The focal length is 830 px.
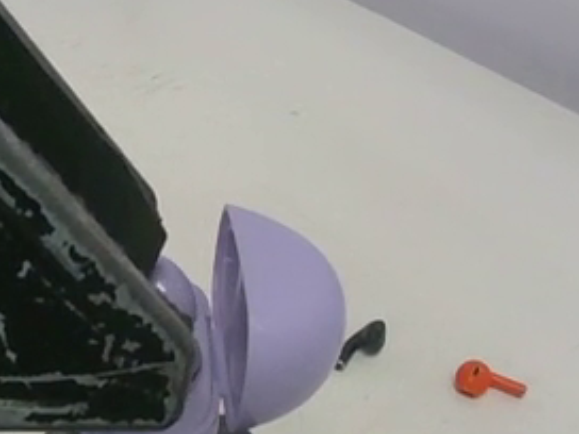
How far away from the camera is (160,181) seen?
48.7cm

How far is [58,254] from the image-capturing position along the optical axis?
0.08 meters

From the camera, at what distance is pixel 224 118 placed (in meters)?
0.56

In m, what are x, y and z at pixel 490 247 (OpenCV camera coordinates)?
(0.110, 0.019, 0.487)

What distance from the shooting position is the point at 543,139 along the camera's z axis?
598mm

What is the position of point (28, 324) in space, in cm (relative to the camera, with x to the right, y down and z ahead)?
(-2.7, 1.1, 8.2)

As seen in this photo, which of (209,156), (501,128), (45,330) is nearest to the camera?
(45,330)

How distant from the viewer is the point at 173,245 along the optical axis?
0.44 meters

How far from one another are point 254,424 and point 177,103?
468 mm

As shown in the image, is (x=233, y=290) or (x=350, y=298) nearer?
(x=233, y=290)

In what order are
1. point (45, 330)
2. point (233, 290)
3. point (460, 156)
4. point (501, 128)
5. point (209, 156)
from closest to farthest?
point (45, 330), point (233, 290), point (209, 156), point (460, 156), point (501, 128)

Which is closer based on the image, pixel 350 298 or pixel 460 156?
pixel 350 298

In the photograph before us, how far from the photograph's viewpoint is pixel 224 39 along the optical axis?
2.136ft

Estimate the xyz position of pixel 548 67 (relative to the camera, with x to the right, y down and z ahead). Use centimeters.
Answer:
(18.5, -10.7, 66.2)

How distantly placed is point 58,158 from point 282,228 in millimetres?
36

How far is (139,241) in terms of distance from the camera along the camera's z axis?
12.5cm

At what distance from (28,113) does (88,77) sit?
19.17 inches

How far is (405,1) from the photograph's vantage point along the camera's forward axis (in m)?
0.73

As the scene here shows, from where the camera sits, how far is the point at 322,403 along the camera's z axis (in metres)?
0.37

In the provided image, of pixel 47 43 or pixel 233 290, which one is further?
pixel 47 43

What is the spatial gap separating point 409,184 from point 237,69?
0.544 feet

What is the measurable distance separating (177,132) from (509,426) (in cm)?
27.2
